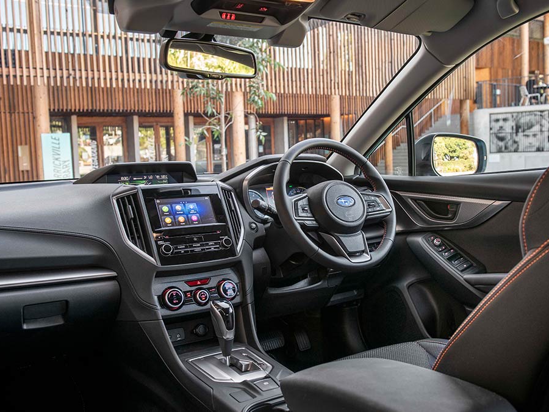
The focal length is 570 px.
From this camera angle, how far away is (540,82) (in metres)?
3.47

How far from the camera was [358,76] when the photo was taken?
3.92 m

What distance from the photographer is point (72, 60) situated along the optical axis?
15.8ft

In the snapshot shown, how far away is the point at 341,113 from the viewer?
149 inches

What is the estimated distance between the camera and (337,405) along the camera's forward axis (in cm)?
99

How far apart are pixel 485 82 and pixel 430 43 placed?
2.29ft

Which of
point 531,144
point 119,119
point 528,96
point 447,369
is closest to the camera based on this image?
point 447,369

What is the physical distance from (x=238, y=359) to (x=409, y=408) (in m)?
1.24

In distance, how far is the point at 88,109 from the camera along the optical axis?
5125 millimetres

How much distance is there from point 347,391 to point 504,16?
5.99 feet

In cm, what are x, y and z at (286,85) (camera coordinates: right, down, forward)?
(10, -100, 476)

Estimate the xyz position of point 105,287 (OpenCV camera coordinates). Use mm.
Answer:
(-587, 282, 2007)

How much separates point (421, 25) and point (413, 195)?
76cm

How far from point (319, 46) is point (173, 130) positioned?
1.50 metres

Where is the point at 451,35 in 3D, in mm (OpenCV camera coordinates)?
(756, -731, 2445)

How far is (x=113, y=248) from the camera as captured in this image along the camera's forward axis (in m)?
1.98

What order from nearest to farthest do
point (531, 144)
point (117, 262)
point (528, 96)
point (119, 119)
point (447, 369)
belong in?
1. point (447, 369)
2. point (117, 262)
3. point (531, 144)
4. point (528, 96)
5. point (119, 119)

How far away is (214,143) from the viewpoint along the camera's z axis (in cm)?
436

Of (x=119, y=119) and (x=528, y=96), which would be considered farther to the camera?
(x=119, y=119)

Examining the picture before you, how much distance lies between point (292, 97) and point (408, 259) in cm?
252

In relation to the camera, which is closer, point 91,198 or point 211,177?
point 91,198

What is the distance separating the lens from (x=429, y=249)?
100 inches

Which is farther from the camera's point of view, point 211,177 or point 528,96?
point 528,96
